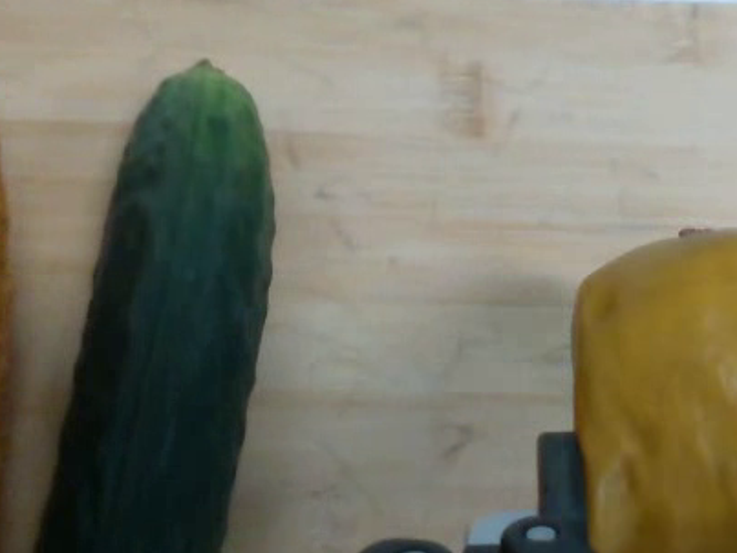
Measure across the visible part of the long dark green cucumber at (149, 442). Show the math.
Physical span ≈ 3.8 cm
Endpoints: (65, 424), (236, 461)
Span in pixels = sqrt((236 - 65)^2 + (461 - 424)^2) = 175 px
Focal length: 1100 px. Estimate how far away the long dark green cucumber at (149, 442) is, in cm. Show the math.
Depth = focal length * physical span / span in pixels = 1100 * 3.8 / 175 = 23.9 cm
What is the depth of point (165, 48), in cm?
30.9
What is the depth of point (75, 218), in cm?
29.4
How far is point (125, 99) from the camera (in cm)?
30.4
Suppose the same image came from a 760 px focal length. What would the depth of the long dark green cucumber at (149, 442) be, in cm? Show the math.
Depth = focal length * physical span / span in pixels = 760 * 3.8 / 175 = 16.5 cm
